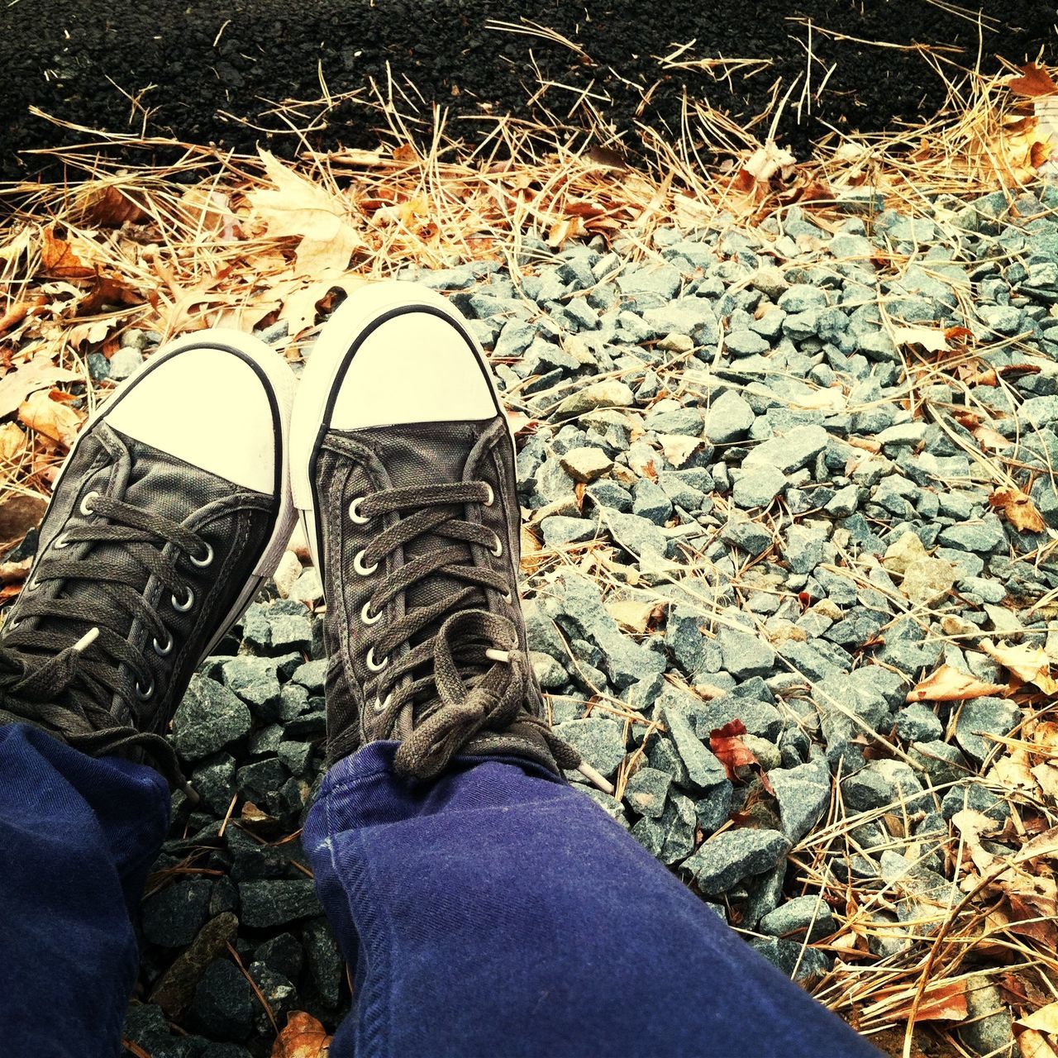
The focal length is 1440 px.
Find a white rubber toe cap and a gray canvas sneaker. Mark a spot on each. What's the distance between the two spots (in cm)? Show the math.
White rubber toe cap: at (205, 414), depth ≈ 67.4 cm
Gray canvas sneaker: at (414, 540), depth ≈ 64.1 cm
Gap across the image ≈ 11.6 cm
Depth gap = 67.4 − 64.1 = 3.3 cm
Total distance = √(gap across the image² + depth gap²) = √(11.6² + 3.3²) = 12.1 cm
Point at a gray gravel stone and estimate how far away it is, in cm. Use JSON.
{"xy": [734, 858], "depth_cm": 58.5}
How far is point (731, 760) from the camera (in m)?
0.62
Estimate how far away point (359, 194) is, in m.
0.89
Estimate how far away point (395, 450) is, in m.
0.66
